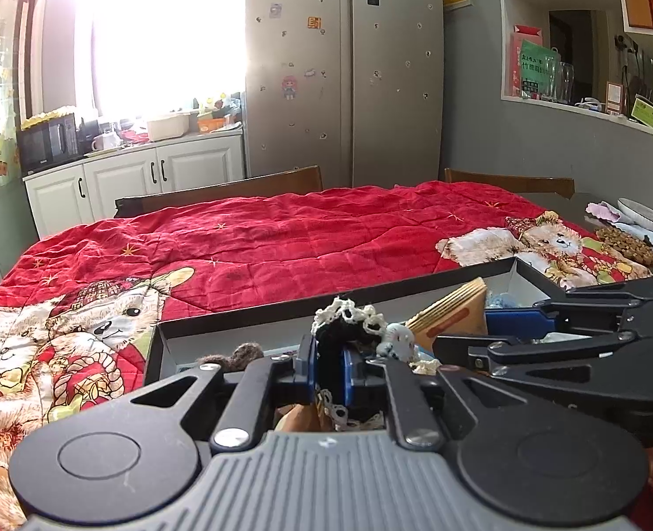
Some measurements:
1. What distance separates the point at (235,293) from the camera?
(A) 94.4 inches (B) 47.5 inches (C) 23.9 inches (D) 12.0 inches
(D) 12.0 inches
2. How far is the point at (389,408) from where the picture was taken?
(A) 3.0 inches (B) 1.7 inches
(A) 3.0 inches
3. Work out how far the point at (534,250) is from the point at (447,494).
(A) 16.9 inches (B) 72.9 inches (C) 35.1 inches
(A) 16.9 inches
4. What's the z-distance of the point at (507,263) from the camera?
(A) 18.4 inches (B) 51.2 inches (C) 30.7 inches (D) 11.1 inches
(D) 11.1 inches
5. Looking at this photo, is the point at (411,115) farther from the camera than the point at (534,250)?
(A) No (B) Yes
(B) Yes
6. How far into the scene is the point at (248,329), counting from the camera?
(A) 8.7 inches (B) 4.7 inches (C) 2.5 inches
(A) 8.7 inches
